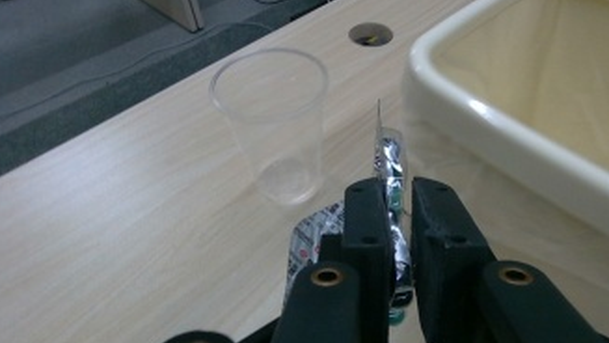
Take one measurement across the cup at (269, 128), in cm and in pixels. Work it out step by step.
True size: about 10.2 cm
Endpoints: (269, 49), (269, 196)
Size in the image = 196 - 49 = 147 px
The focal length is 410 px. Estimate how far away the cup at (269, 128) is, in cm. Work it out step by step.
Distance = focal length * true size / size in the image = 410 * 10.2 / 147 = 28.4 cm
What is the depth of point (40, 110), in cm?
133.1
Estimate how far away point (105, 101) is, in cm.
136.2
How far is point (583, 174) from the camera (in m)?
0.126
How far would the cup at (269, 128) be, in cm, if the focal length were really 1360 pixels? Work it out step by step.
Distance = focal length * true size / size in the image = 1360 * 10.2 / 147 = 94.4 cm
